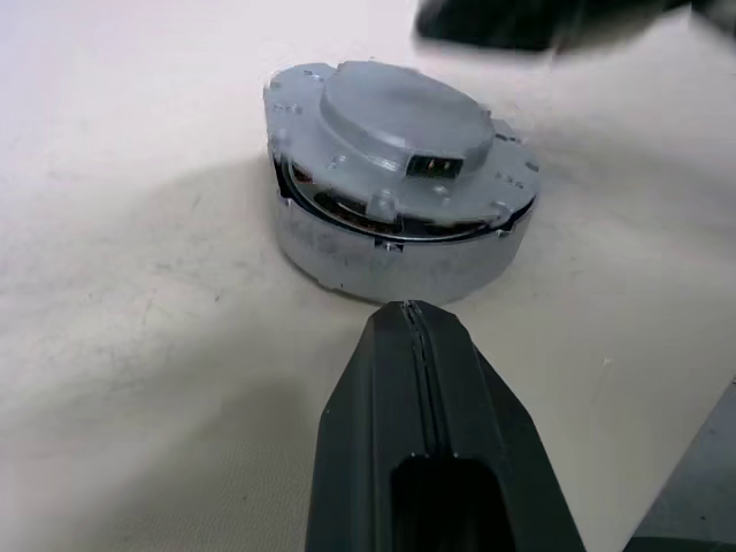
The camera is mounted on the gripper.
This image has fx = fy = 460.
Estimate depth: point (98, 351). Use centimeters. Approx. 10.5 centimeters.
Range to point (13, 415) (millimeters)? Approx. 92 millimeters.
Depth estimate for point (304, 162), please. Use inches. Approx. 4.3 inches.
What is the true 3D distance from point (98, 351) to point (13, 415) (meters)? Approx. 0.020 meters.
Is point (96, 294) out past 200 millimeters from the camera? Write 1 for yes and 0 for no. 0
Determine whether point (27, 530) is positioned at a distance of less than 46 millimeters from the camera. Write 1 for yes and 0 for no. 0
